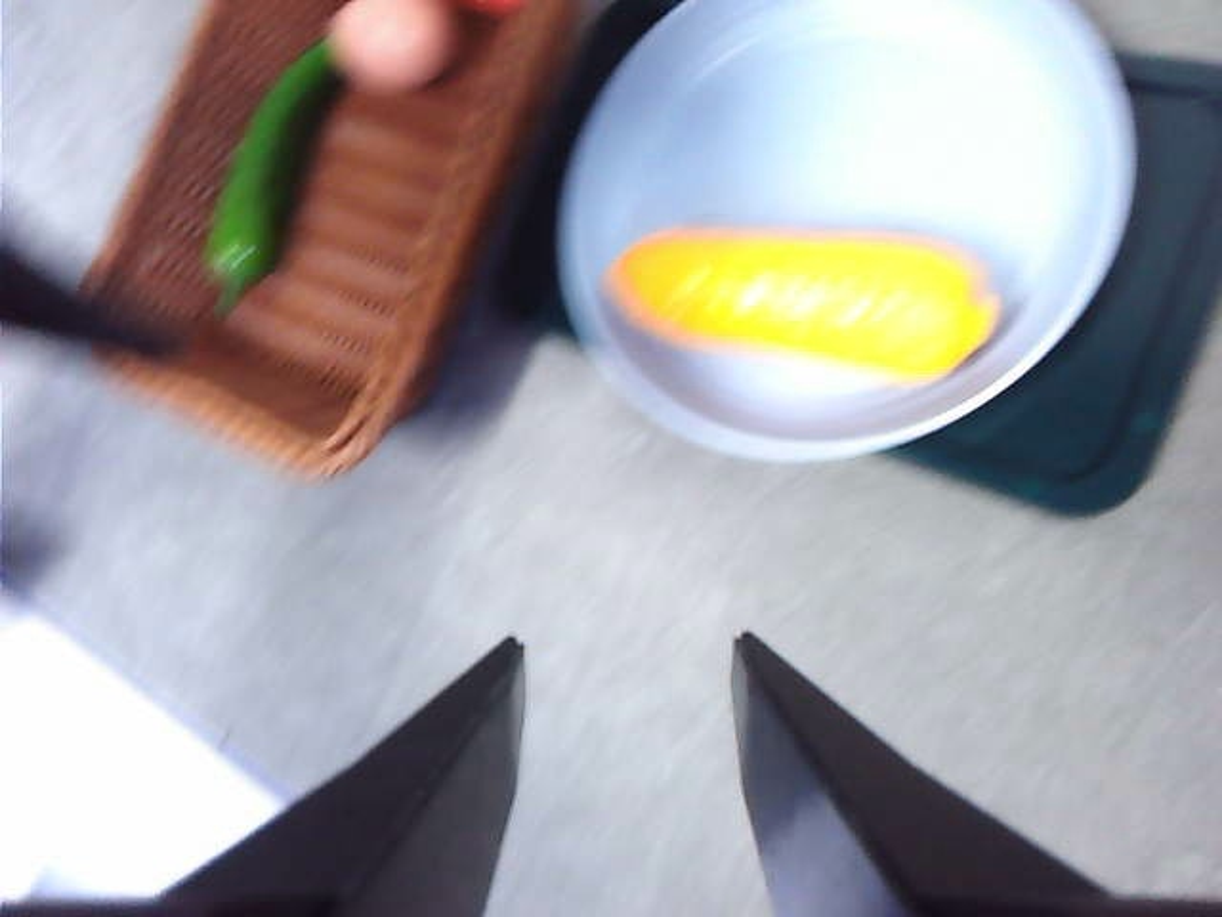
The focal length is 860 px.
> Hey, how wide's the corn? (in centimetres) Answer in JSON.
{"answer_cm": 4.1}
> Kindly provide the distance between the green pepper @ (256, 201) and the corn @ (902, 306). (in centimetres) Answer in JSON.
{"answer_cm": 31.1}
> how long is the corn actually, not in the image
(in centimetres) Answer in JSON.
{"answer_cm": 13.8}
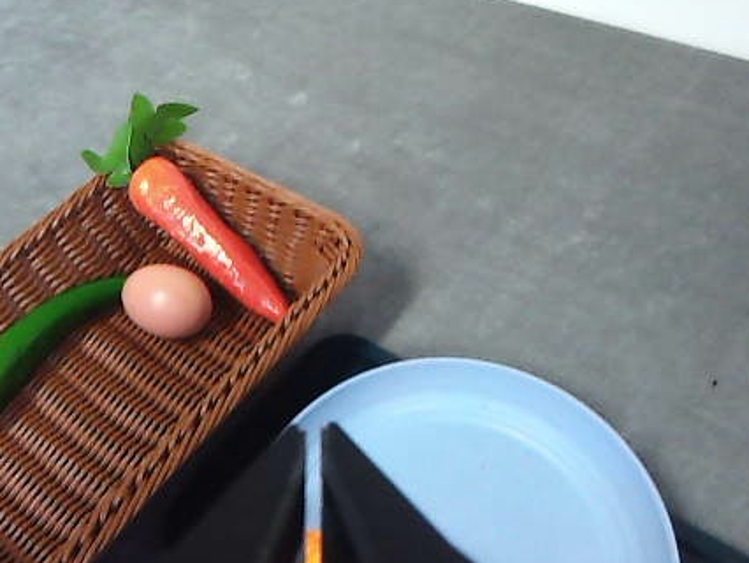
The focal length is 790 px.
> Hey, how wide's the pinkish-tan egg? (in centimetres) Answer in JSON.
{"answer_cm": 5.4}
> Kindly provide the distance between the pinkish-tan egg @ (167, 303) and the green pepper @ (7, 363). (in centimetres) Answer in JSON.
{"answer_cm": 9.9}
